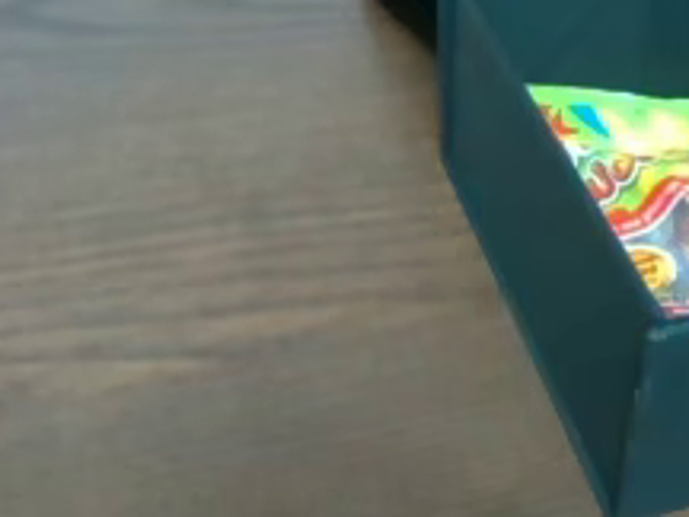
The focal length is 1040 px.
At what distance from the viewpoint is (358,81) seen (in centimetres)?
45.9

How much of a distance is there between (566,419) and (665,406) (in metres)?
0.064

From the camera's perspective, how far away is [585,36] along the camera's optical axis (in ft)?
1.248

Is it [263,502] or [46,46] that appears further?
[46,46]

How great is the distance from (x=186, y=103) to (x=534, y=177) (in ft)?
0.655

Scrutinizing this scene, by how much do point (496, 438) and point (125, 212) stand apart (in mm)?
170

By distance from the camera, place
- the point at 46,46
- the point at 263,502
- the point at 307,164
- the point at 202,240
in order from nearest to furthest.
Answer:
the point at 263,502 → the point at 202,240 → the point at 307,164 → the point at 46,46

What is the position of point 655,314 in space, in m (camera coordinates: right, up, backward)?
(0.071, -0.013, -0.228)

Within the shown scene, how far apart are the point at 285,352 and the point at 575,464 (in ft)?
0.329

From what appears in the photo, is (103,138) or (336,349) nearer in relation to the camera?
(336,349)

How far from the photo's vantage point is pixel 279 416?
0.321 metres

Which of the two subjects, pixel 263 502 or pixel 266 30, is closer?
pixel 263 502

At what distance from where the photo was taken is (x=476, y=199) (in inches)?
14.44

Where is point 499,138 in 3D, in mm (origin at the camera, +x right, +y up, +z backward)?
(49, 38, -325)

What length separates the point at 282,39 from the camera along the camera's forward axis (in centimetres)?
48.8

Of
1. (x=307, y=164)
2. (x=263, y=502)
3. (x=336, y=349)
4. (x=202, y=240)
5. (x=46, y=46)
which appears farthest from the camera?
(x=46, y=46)

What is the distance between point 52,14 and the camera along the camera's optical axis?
0.518 meters

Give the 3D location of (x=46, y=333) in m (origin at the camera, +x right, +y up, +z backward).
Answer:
(-0.093, -0.024, -0.356)

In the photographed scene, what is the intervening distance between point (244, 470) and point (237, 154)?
154mm

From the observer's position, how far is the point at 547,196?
0.941 feet

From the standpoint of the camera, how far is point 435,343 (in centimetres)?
33.7

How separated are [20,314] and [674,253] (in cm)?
21.4

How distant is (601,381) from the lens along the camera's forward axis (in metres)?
0.267
